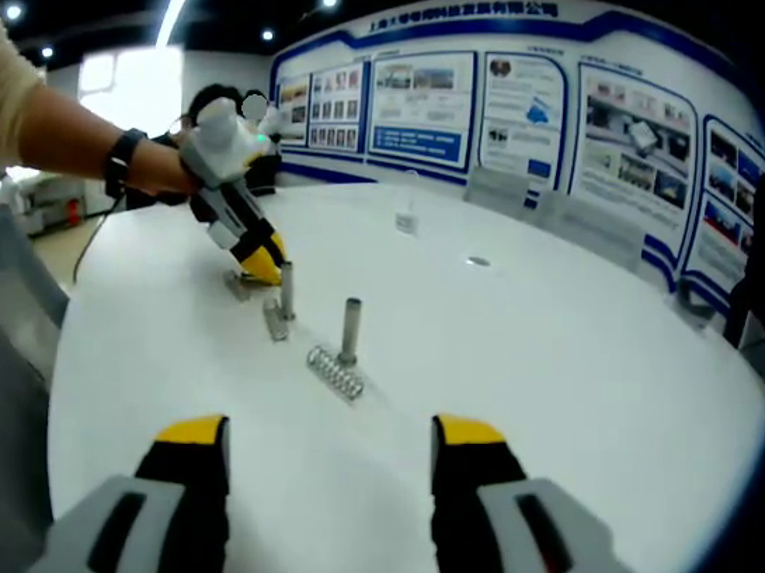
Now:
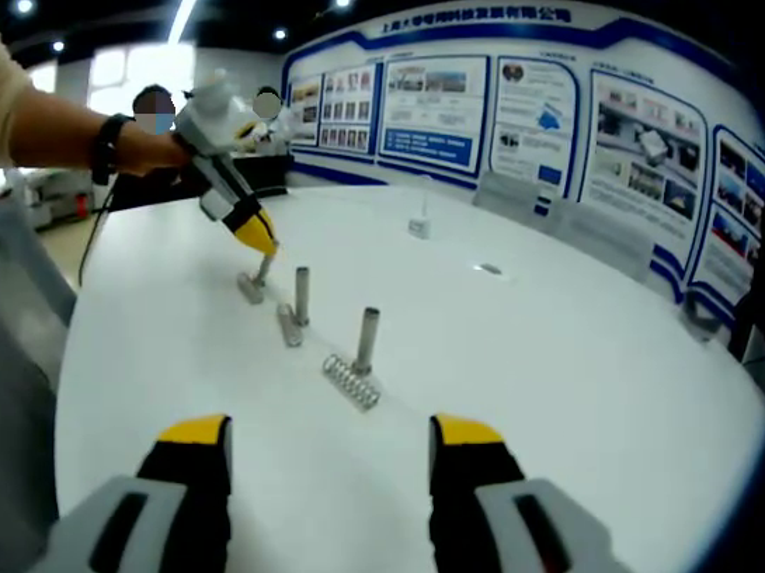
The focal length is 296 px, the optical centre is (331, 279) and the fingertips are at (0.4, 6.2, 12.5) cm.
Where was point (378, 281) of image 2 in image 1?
[366, 276]
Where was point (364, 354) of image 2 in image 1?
[348, 345]
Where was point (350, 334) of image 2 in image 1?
[334, 326]
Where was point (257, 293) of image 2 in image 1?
[244, 290]
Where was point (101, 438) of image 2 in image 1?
[96, 434]
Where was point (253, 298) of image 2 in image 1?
[240, 294]
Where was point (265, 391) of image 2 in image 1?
[256, 386]
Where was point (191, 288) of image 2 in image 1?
[181, 287]
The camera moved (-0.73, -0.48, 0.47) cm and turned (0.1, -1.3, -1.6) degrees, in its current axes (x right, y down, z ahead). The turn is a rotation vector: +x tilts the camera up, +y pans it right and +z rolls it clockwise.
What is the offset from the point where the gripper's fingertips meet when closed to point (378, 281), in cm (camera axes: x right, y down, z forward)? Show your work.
In image 1: (366, 276)
Lens distortion: small
With the camera's turn undone = (366, 276) rotated by (-0.1, 1.3, 1.6) degrees = (373, 278)
Parallax in x = 373 - 378 = -5 px, too small to triangulate
Estimated depth ~ 37.7 cm
Right of the camera = (x - centre x) * depth / focal length = (378 - 331) * 37.7 / 296 = 6.0 cm
Down from the camera = (y - centre y) * depth / focal length = (281 - 279) * 37.7 / 296 = 0.3 cm
From the fingertips = (right, down, depth) - fingertips = (6.0, 0.3, 37.7) - (0.4, 6.2, 12.5) = (5.6, -5.9, 25.2) cm
Between the fingers? no
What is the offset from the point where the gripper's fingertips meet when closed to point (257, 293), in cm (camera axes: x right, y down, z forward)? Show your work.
In image 1: (244, 290)
Lens distortion: small
With the camera's turn undone = (244, 290) rotated by (-0.1, 1.3, 1.6) degrees = (251, 288)
Parallax in x = 251 - 257 = -6 px, too small to triangulate
Estimated depth ~ 31.1 cm
Right of the camera = (x - centre x) * depth / focal length = (257 - 331) * 31.1 / 296 = -7.8 cm
Down from the camera = (y - centre y) * depth / focal length = (293 - 279) * 31.1 / 296 = 1.5 cm
From the fingertips = (right, down, depth) - fingertips = (-7.8, 1.5, 31.1) - (0.4, 6.2, 12.5) = (-8.2, -4.7, 18.6) cm
Between the fingers? no
